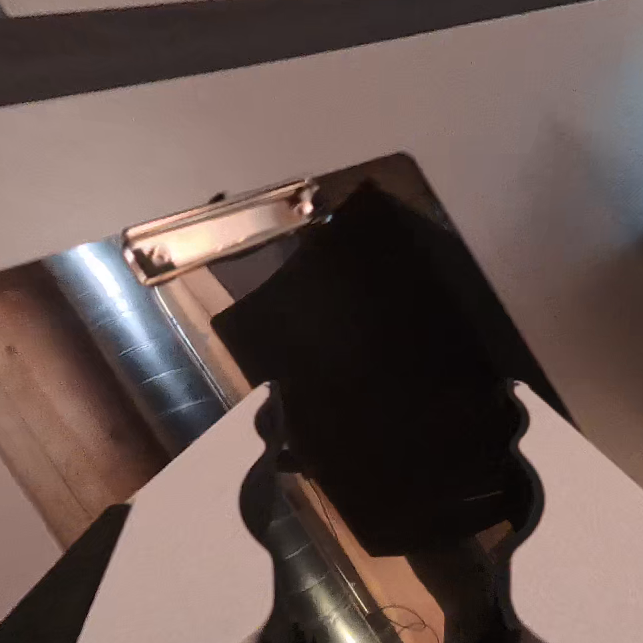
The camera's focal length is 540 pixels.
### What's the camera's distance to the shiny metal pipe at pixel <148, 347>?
Maybe 279 mm.

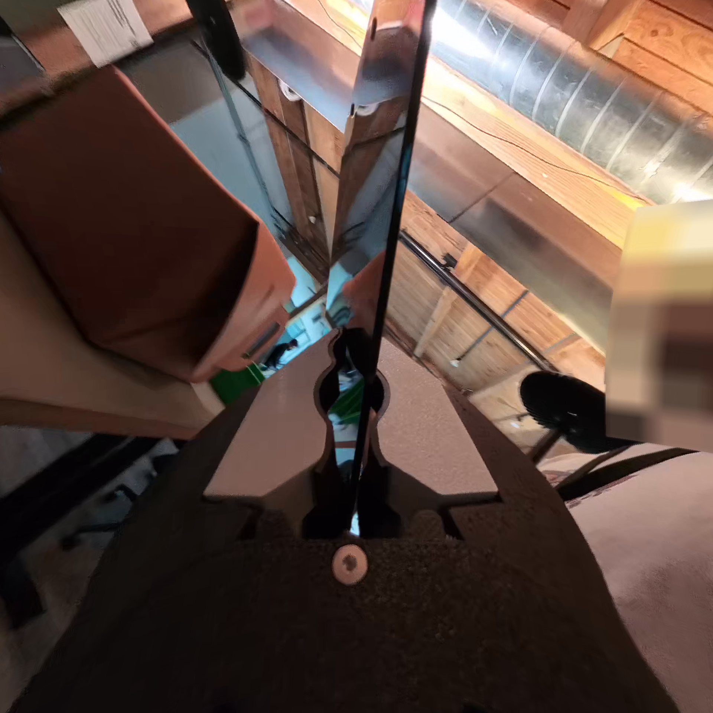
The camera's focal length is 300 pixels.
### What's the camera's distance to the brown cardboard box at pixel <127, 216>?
Maybe 427 mm.

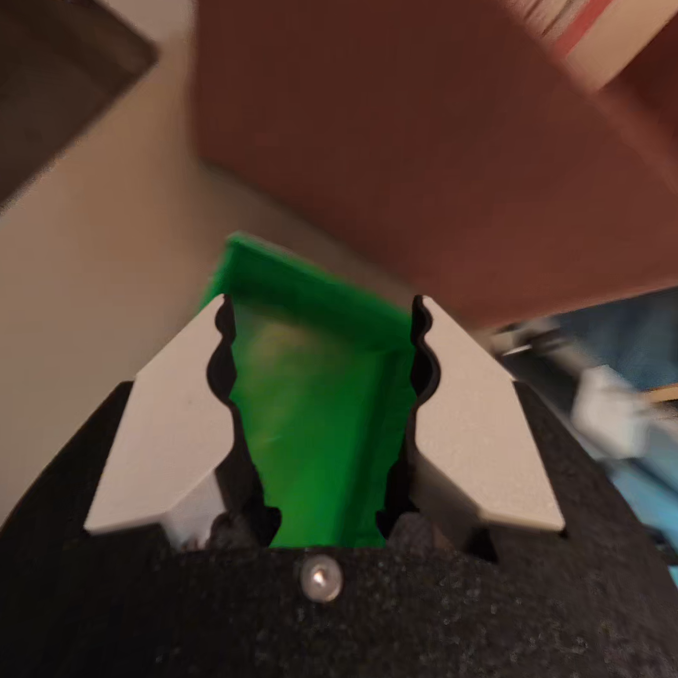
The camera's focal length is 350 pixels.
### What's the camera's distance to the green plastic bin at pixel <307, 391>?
Maybe 369 mm.

